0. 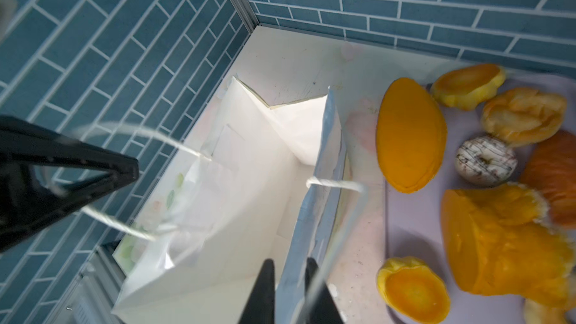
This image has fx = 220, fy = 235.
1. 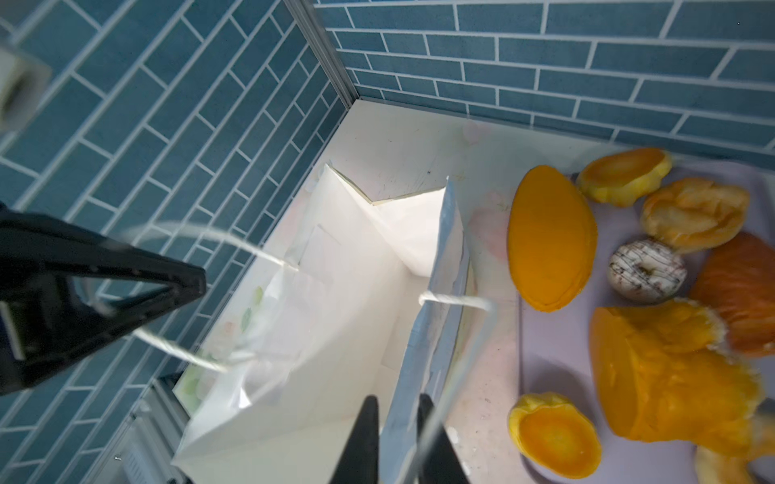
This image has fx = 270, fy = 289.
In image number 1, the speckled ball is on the right.
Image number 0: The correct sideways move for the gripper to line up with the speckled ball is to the right.
